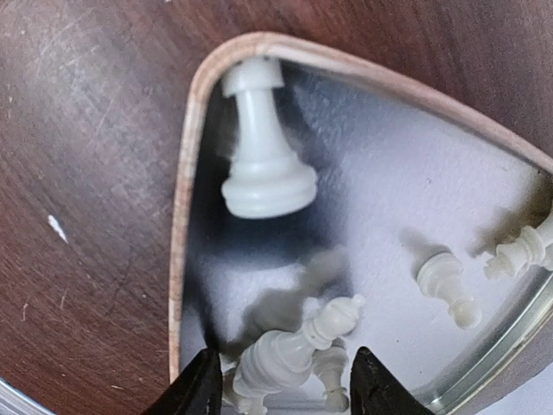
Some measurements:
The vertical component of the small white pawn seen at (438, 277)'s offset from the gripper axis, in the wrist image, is 1.4 inches up.
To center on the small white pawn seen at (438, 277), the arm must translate right.
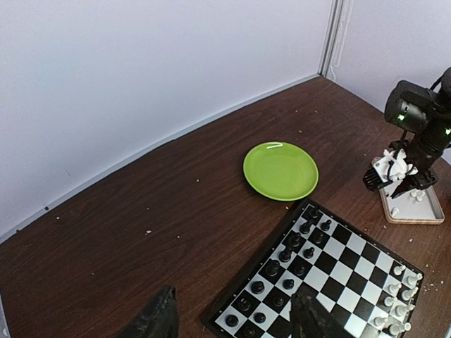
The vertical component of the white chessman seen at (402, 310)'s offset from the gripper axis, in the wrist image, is 8.7 inches down.
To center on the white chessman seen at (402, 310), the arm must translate right.
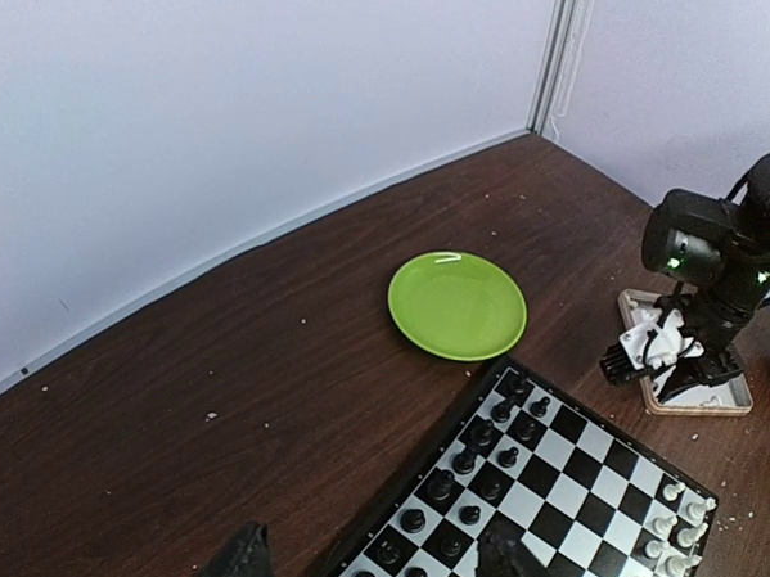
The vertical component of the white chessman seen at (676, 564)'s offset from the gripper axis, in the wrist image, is 8.7 inches down.
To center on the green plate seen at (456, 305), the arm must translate right.
